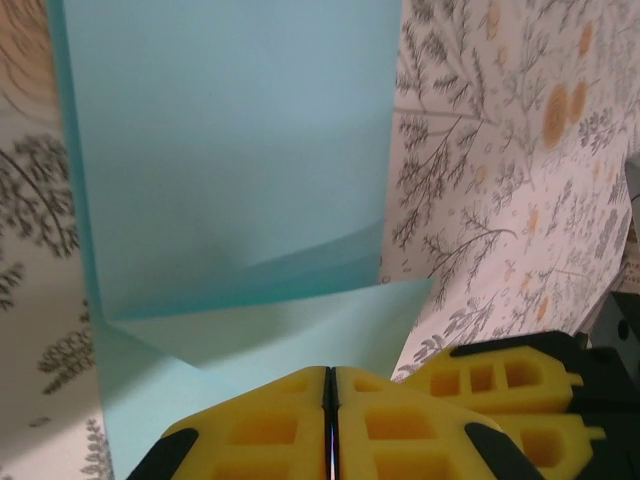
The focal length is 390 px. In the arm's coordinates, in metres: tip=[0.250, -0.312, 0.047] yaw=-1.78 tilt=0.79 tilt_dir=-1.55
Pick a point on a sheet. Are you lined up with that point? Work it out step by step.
Sheet: at (230, 150)
Going straight down, the gripper lands at: (255, 335)
Error right in the picture ≈ -0.004 m
Error up in the picture ≈ 0.054 m
Picture right, in the arm's axes = (cos(yaw), sin(yaw)) = (cos(-1.78), sin(-1.78)) = (-0.208, -0.978)
Picture up, in the arm's axes = (-sin(yaw), cos(yaw)) = (0.978, -0.208)
Move = error right × picture right + error up × picture up = -0.004 × (-0.208, -0.978) + 0.054 × (0.978, -0.208) = (0.054, -0.007) m
New position = tip + move = (0.250, -0.312) + (0.054, -0.007) = (0.304, -0.319) m
Length of the move = √(0.054² + (-0.007)²) = 0.054 m
Lined up (within 0.02 m)? 0.054 ≥ 0.02, so no
